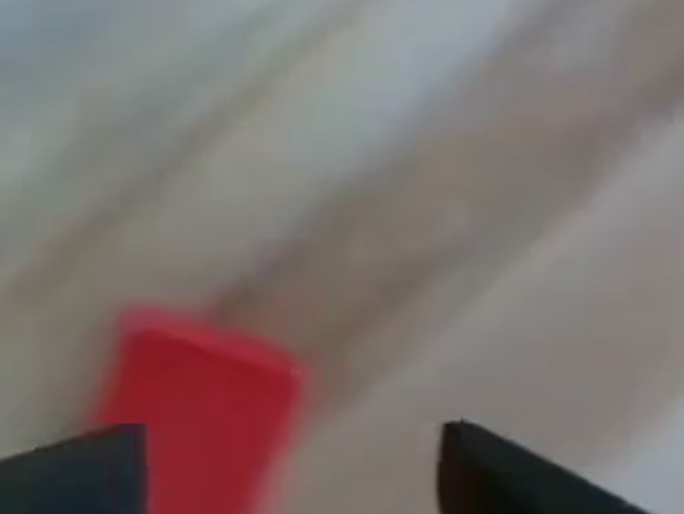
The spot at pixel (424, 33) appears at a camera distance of 141 millimeters.
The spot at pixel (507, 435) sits 159 millimeters from the camera.
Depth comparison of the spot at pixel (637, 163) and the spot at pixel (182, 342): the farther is the spot at pixel (637, 163).
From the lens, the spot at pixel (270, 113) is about 136 millimeters away.
